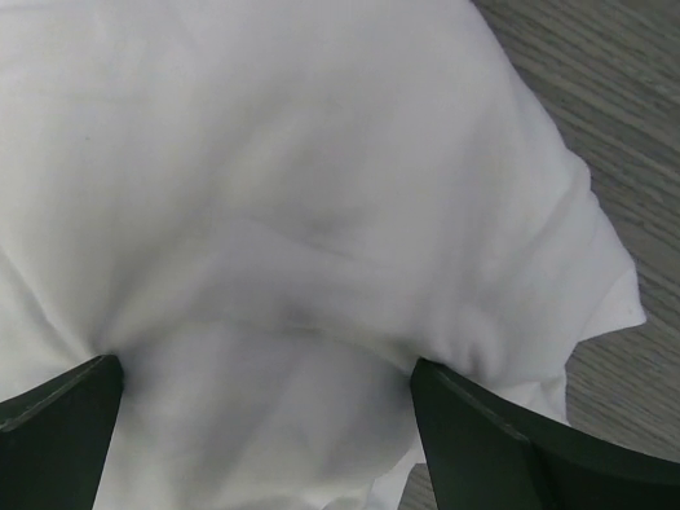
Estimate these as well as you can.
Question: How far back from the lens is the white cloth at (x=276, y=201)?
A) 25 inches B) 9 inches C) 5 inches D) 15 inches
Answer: C

